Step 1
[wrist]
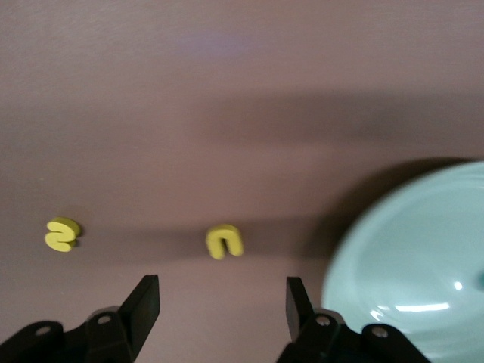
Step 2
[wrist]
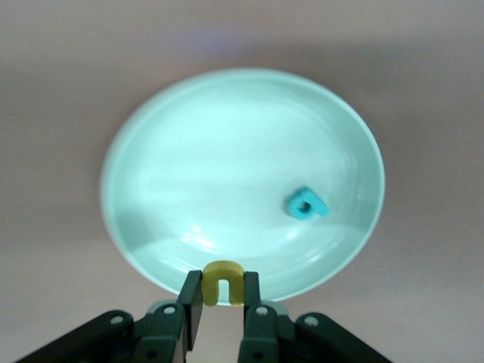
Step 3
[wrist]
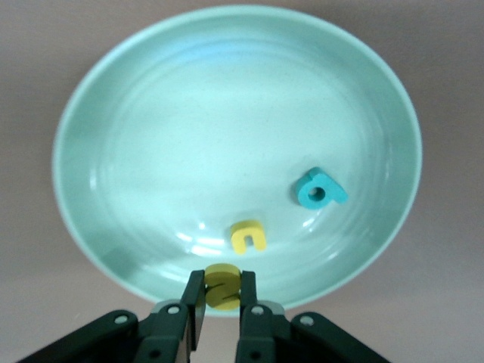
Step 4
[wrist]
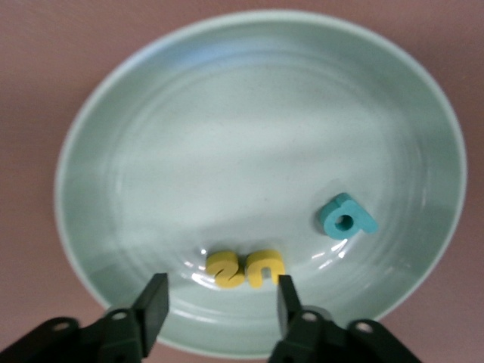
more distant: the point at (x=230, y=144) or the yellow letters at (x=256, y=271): the yellow letters at (x=256, y=271)
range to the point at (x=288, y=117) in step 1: 18.8 centimetres
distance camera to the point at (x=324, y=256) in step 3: 21.2 centimetres
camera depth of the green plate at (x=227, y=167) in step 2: 21.6 centimetres
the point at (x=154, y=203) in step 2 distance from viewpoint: 22.4 centimetres
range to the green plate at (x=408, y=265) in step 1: 22.6 centimetres
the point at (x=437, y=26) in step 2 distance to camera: 18.0 centimetres
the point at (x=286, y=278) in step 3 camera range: 22.1 centimetres
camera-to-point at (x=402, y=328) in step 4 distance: 22.8 centimetres
